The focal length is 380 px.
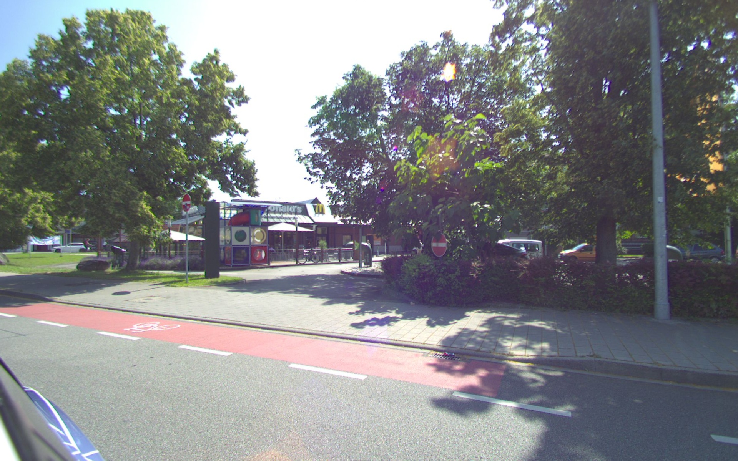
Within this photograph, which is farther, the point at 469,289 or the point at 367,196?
the point at 367,196

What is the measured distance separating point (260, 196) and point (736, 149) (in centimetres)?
1585

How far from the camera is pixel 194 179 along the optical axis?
16.7 metres

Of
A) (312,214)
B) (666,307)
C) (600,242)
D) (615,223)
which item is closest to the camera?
(666,307)

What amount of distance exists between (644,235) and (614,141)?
3.54 meters

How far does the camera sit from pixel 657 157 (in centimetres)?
730

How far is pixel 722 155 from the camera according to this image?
752cm

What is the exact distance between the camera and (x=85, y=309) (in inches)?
350

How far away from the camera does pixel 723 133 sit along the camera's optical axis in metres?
7.48

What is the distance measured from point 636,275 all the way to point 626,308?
2.01 feet

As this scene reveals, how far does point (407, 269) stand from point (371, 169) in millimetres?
13133

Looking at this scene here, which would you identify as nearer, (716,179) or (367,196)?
(716,179)

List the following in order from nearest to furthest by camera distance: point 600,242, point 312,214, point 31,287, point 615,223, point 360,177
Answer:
point 615,223 < point 600,242 < point 31,287 < point 360,177 < point 312,214

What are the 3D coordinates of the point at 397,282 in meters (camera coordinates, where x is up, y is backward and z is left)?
(-1.35, -10.06, -0.91)

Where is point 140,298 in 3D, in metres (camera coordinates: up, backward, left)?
(-1.78, -10.11, 5.89)

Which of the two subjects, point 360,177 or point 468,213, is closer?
point 468,213

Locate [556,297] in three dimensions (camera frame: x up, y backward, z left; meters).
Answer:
(-1.28, -7.43, -3.75)

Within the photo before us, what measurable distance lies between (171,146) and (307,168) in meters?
5.90

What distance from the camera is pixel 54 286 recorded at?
40.6 feet

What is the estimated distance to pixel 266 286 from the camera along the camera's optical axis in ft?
43.6

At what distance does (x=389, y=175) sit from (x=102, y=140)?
11.8m

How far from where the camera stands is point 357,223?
17897 millimetres

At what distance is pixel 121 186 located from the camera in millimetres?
12493
